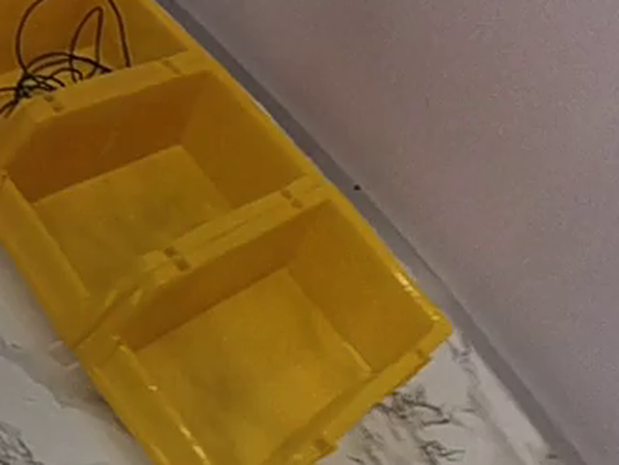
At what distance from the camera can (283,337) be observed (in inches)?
16.36

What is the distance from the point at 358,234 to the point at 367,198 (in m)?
0.158

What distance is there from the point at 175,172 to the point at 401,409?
0.753ft

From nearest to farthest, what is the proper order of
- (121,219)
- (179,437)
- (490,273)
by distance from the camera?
(179,437) < (121,219) < (490,273)

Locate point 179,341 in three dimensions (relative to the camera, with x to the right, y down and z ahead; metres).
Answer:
(-0.077, 0.065, 0.380)

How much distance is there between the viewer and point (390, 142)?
510 mm

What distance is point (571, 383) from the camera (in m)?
0.473

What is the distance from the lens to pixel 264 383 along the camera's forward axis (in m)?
0.390

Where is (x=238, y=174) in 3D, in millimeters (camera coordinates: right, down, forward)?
(-49, -40, 444)

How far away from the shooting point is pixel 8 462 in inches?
11.73

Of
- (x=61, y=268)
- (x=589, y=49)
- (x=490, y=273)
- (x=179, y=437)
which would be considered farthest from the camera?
(x=490, y=273)

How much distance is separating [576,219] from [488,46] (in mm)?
131

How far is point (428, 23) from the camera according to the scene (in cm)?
44.5

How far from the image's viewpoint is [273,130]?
412 millimetres

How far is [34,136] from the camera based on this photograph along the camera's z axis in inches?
13.43

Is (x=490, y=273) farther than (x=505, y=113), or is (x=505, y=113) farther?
(x=490, y=273)

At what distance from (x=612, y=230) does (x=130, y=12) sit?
372 millimetres

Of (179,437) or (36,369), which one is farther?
(36,369)

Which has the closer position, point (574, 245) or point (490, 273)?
point (574, 245)

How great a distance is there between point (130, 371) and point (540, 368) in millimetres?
328

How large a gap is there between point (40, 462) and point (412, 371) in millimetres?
208

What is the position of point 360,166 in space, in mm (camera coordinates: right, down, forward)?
(43, -55, 539)

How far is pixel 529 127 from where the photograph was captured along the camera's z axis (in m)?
0.426
